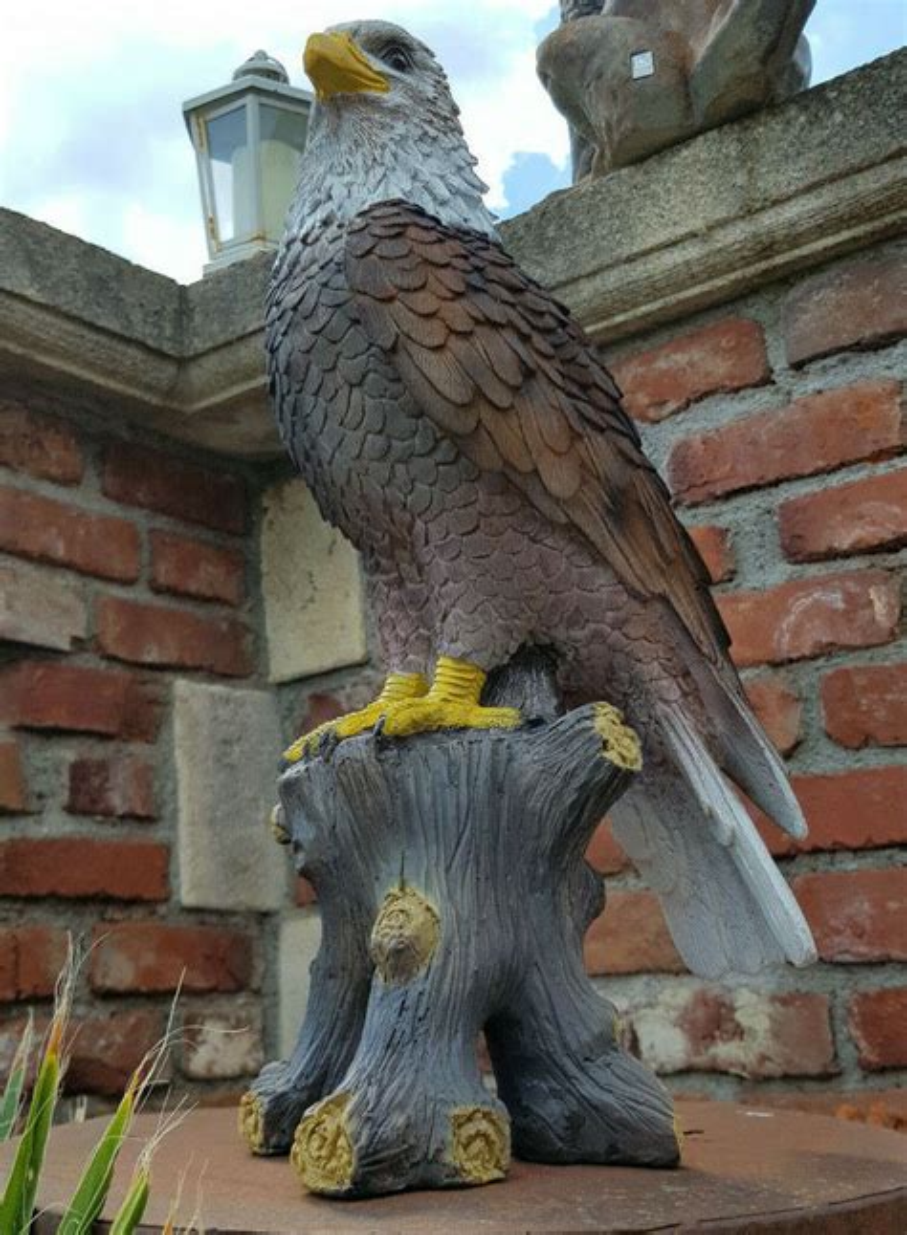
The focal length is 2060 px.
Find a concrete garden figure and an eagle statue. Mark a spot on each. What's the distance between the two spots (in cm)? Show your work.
Concrete garden figure: at (483, 681), depth: about 124.4 cm
Eagle statue: at (504, 496), depth: about 123.9 cm
Offset in the image plane: about 11.2 cm
Depth offset = 124.4 - 123.9 = 0.5 cm
Straight-line distance = sqrt(offset in the image plane^2 + depth offset^2) = sqrt(11.2^2 + 0.5^2) = 11.2 cm
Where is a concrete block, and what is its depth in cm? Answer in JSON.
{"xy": [228, 798], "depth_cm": 187.5}
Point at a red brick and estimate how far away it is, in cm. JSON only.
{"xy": [789, 442], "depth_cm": 159.4}
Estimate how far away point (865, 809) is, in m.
1.503
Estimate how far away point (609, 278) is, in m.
1.638
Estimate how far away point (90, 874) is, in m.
1.736
